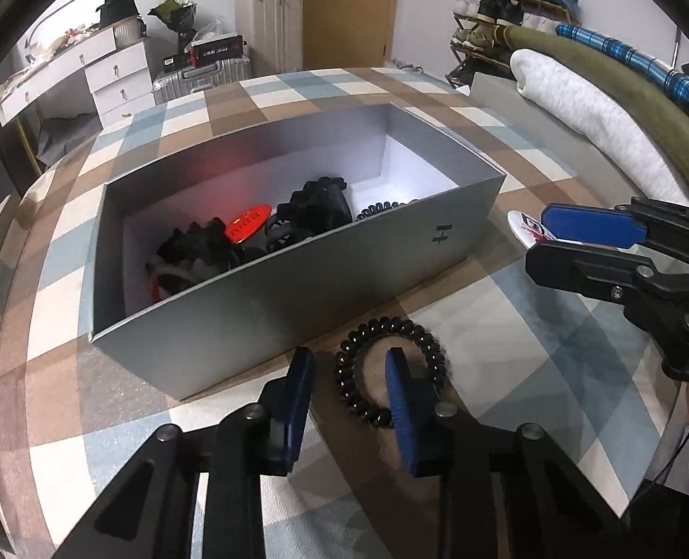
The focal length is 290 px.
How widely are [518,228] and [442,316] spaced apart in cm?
6.2

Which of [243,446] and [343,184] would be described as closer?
[243,446]

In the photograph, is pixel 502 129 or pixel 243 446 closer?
pixel 243 446

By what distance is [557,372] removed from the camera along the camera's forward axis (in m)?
0.13

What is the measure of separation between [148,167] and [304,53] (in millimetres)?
2158

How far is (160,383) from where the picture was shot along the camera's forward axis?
94 millimetres

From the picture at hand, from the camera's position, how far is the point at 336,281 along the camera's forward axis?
0.11m

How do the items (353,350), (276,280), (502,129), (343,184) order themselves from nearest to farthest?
(276,280) → (353,350) → (343,184) → (502,129)

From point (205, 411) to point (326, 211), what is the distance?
0.10 m

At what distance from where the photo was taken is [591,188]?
0.874ft

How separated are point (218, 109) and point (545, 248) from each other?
15.37 inches

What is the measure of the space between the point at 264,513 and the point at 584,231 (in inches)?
7.65

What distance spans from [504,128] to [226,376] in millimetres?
437

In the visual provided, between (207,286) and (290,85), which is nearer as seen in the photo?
(207,286)

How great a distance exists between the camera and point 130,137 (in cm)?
28.1

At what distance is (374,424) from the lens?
0.11m

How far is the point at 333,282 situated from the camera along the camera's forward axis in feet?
0.36

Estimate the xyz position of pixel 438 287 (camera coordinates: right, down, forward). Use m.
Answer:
(0.053, 0.004, 0.158)

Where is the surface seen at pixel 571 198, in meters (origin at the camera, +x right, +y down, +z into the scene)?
(0.249, -0.090, 0.240)

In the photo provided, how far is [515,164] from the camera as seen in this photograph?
10.39 inches

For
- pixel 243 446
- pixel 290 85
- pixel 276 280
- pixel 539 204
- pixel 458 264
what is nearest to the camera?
pixel 243 446

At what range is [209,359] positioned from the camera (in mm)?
101

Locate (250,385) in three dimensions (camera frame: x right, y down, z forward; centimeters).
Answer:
(-4.2, 4.8, 12.0)
